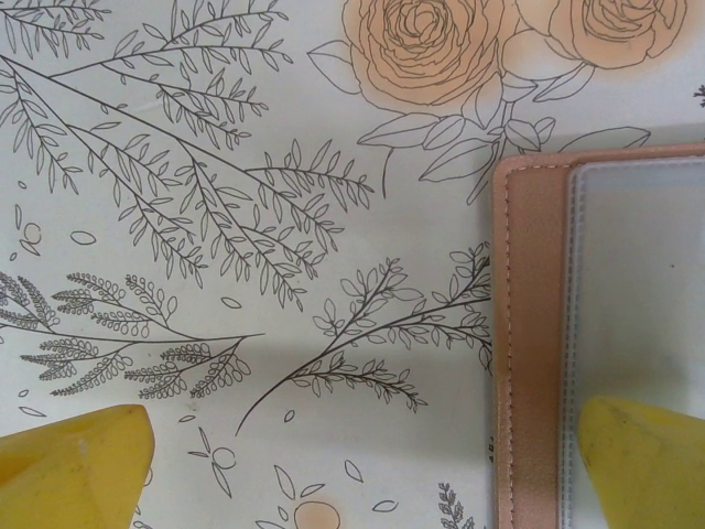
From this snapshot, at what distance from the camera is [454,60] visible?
9.9 centimetres

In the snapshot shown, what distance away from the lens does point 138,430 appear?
3.54 inches

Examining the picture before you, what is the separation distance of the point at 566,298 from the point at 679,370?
0.099 feet

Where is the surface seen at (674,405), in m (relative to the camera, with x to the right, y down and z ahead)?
(0.073, 0.032, 0.097)

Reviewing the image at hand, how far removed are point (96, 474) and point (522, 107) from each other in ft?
0.375

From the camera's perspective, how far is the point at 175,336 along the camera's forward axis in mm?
118

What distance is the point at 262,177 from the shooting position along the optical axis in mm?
109

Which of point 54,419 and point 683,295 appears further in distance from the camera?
point 54,419

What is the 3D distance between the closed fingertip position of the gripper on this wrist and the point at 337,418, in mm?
20

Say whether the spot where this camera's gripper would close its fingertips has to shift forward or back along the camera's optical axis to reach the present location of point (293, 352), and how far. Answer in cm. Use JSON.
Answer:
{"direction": "forward", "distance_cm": 1.9}

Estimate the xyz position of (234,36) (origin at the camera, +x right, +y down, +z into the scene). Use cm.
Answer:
(-3.1, -5.7, 10.7)

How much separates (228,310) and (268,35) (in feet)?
0.231

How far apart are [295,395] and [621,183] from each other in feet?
0.302

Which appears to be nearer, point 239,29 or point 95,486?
point 95,486

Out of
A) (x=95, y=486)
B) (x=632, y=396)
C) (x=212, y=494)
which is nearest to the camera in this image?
(x=95, y=486)

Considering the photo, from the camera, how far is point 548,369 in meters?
0.100

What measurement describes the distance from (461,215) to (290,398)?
65 mm

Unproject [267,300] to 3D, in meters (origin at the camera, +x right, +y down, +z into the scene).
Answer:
(-0.023, 0.009, 0.112)

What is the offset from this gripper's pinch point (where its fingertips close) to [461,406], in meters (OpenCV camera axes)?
(0.024, 0.001, 0.013)

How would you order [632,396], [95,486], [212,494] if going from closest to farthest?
[95,486], [632,396], [212,494]

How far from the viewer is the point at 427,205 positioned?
10.3 cm

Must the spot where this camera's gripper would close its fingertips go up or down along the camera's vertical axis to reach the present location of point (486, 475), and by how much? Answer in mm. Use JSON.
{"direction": "down", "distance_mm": 18}

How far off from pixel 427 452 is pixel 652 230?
73 mm

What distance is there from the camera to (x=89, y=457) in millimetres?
75

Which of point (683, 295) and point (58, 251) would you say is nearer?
point (683, 295)

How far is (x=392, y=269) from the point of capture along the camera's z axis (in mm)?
106

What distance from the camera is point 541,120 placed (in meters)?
0.097
